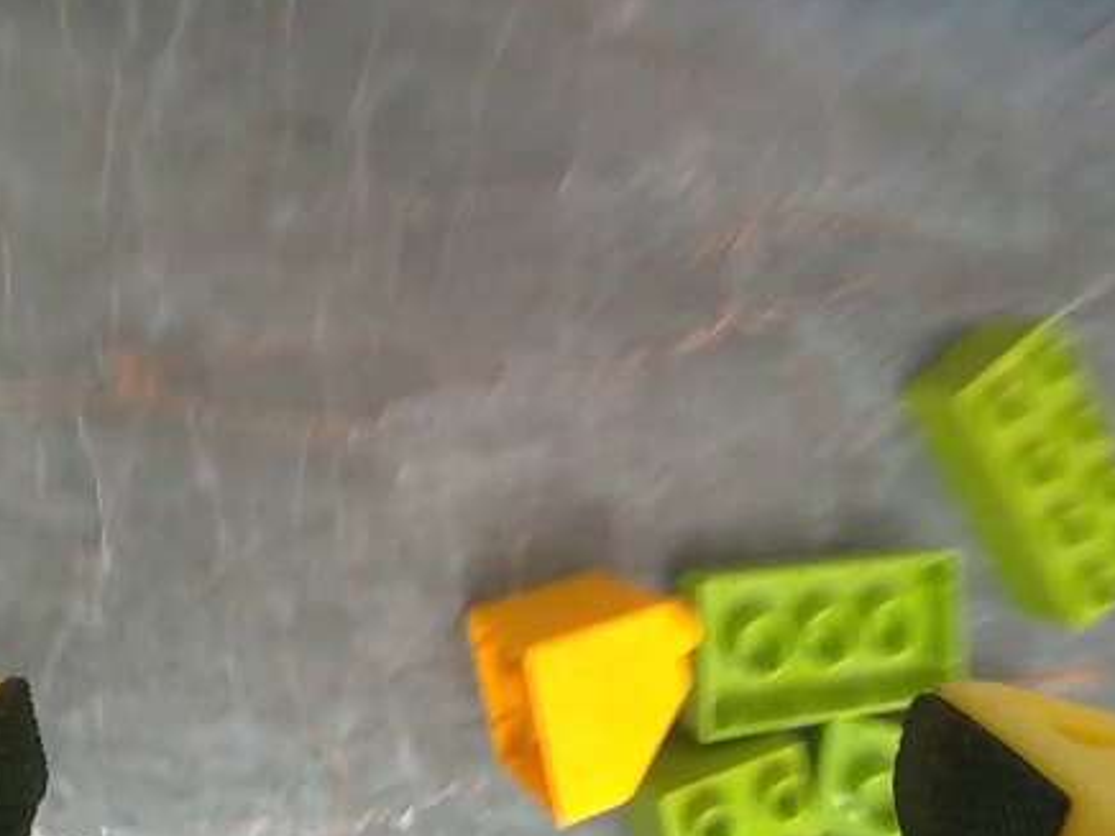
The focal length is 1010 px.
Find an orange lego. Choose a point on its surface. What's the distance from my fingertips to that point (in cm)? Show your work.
Where the fingertips would meet: at (470, 730), depth ≈ 9.4 cm
Orange lego: at (581, 655), depth ≈ 17.0 cm
Forward = object depth - fingertip depth = 17.0 - 9.4 = 7.6 cm
Right of the fingertips ≈ 2.0 cm
Down from the fingertips ≈ 1.6 cm
Distance = √(forward² + right² + down²) = √(7.6² + 2.0² + 1.6²) = 8.0 cm
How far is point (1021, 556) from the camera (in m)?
0.22
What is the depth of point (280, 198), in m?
0.19
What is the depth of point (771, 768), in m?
0.20
